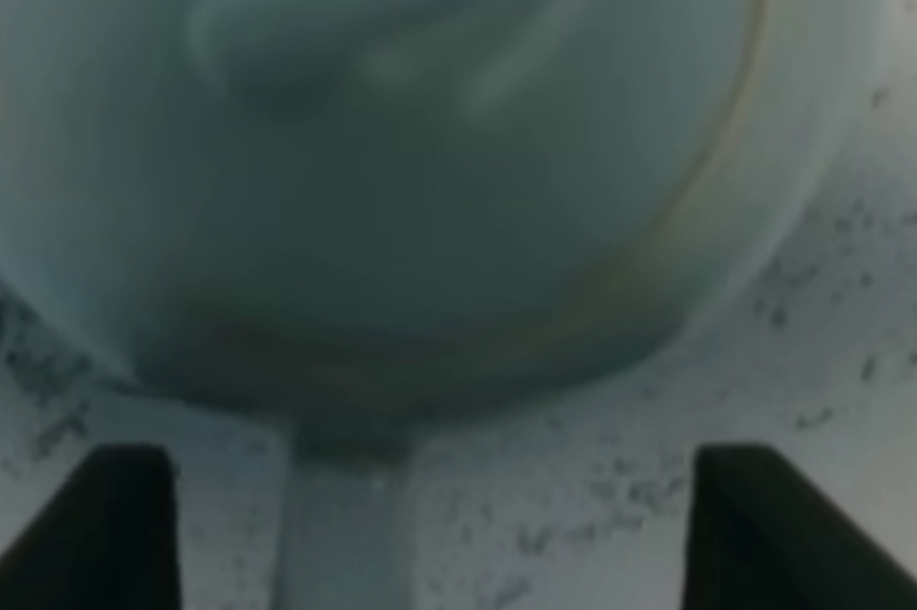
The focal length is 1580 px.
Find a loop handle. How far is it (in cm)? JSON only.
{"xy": [341, 603], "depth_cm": 17.7}
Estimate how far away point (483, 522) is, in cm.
17.6
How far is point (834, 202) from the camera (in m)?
0.170
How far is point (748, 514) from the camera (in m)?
0.106
